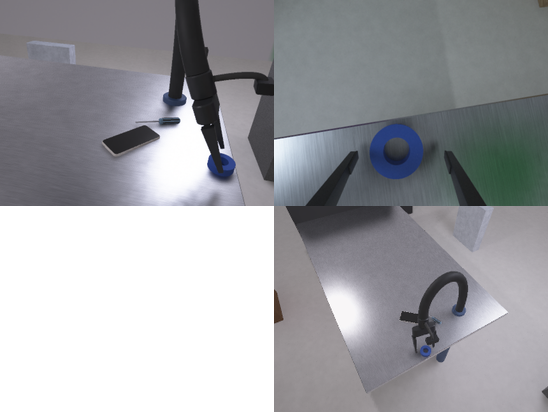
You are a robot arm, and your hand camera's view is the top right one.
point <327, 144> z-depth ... 19.9 cm.
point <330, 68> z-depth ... 104.9 cm.
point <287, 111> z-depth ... 100.2 cm.
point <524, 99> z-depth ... 22.6 cm.
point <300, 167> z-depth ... 19.4 cm.
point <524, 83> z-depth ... 114.6 cm.
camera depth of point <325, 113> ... 101.9 cm.
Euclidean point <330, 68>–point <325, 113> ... 29.9 cm.
